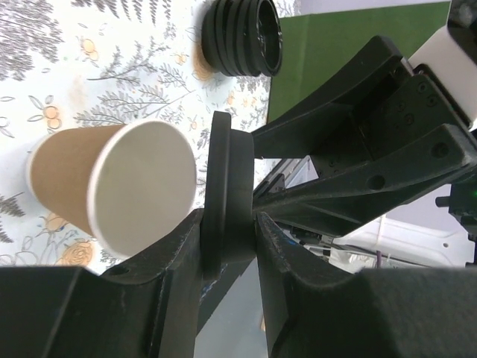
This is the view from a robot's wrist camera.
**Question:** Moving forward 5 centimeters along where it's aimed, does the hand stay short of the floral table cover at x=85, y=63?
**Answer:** yep

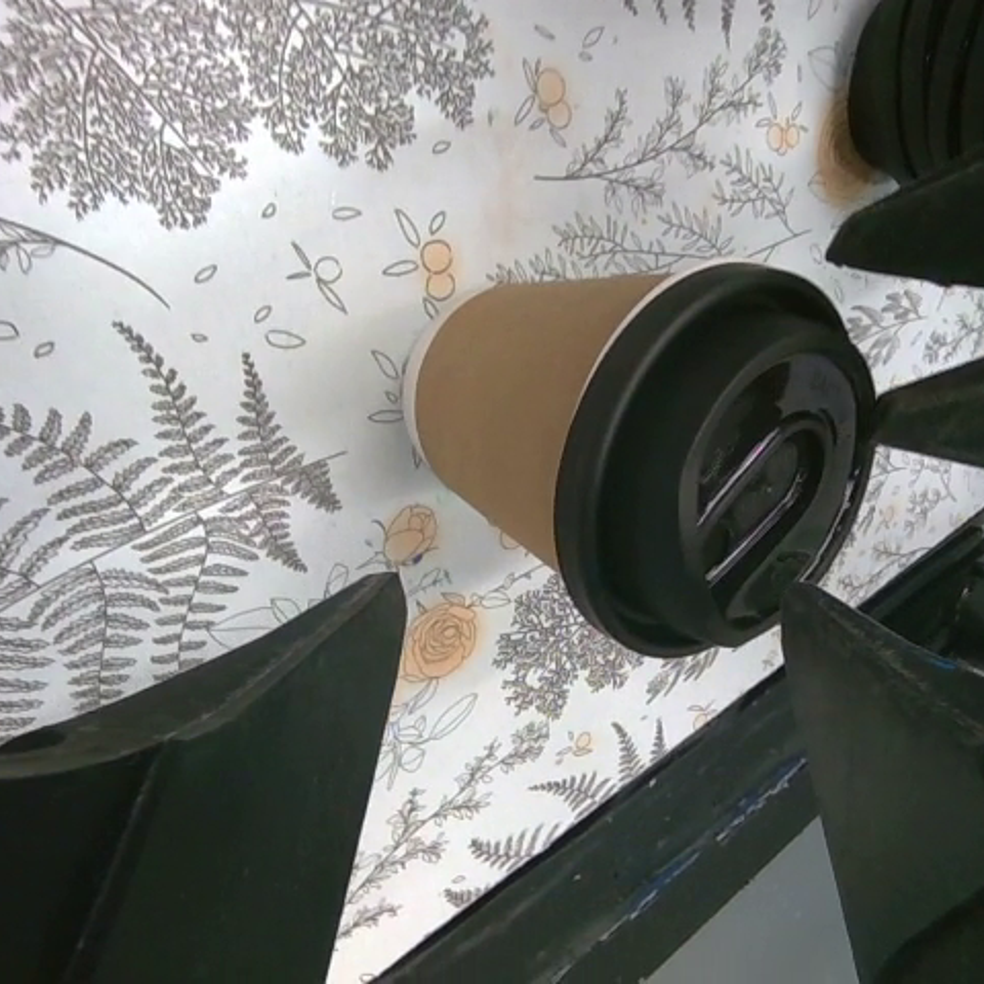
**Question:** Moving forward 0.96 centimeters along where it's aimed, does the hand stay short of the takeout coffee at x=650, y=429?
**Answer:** yep

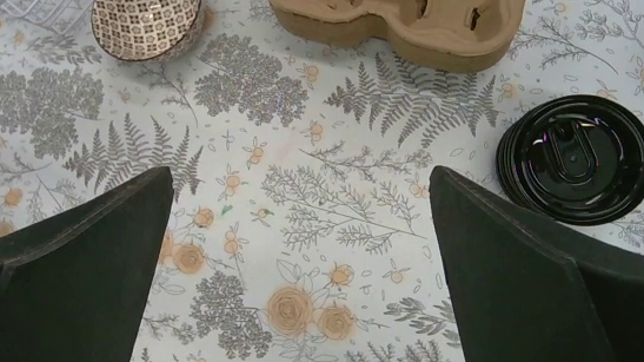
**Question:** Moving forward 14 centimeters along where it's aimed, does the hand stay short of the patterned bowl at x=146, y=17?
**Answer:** yep

